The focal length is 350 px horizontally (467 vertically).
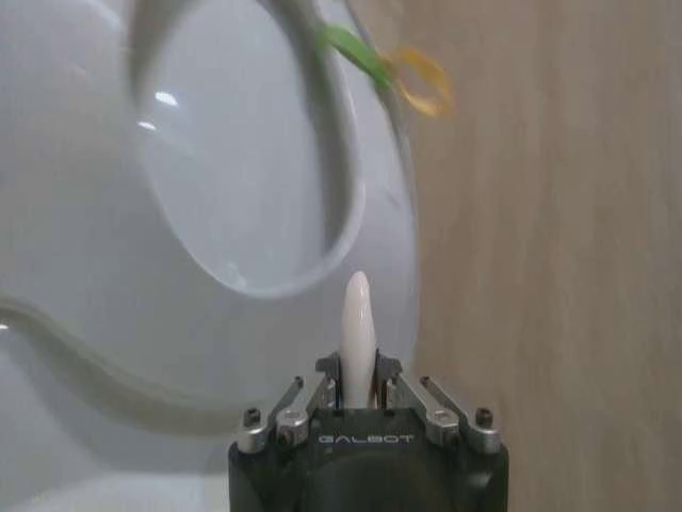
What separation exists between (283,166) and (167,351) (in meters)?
0.196

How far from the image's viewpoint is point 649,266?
45.9cm

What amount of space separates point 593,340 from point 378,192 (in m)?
0.375

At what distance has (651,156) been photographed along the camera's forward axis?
48.6 centimetres

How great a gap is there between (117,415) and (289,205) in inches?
8.24

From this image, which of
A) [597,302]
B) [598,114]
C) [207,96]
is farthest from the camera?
[598,114]

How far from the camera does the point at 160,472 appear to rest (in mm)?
242

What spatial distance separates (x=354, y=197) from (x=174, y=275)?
17.6 centimetres

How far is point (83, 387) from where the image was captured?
0.692ft

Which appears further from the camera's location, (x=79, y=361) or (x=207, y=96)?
(x=207, y=96)

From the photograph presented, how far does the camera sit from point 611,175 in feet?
1.696

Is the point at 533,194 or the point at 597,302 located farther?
the point at 533,194

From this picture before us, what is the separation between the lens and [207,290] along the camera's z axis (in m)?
0.235

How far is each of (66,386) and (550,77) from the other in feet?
2.482

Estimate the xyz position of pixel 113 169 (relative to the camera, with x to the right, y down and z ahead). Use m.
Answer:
(-0.132, -0.038, 0.199)

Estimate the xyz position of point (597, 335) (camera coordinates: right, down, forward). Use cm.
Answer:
(36.5, 8.4, 48.5)

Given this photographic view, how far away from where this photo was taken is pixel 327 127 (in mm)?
395

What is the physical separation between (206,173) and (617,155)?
583 mm

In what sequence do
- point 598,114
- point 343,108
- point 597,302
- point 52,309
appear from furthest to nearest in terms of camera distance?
point 598,114
point 597,302
point 343,108
point 52,309

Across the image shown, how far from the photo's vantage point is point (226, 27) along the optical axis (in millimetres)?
355

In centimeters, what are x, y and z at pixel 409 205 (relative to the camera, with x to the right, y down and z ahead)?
(7.8, -4.5, 39.5)

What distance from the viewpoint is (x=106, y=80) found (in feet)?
0.658

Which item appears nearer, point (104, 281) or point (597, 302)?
point (104, 281)
